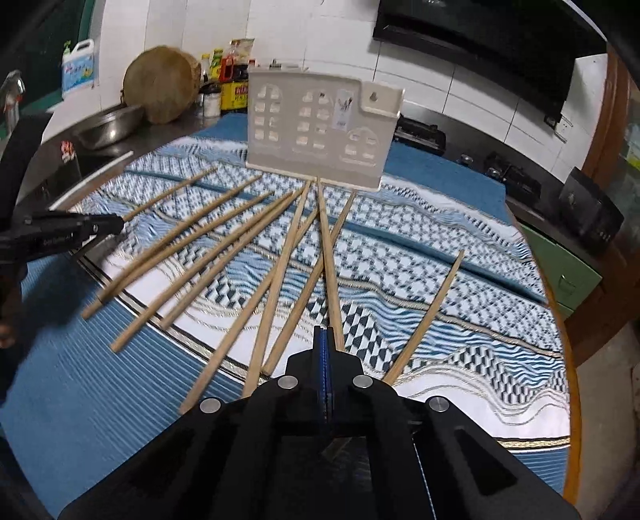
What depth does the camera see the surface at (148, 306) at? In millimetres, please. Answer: I'd say 154 millimetres.
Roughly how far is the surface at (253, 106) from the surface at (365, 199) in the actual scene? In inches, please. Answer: My estimate is 7 inches.
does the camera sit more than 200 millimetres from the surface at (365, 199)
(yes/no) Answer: yes
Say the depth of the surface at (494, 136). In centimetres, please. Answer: The camera is 78 centimetres from the surface at (494, 136).
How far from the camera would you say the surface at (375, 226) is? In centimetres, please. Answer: Its depth is about 25 centimetres.
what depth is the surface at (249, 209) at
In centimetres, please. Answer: Looks like 25 centimetres.
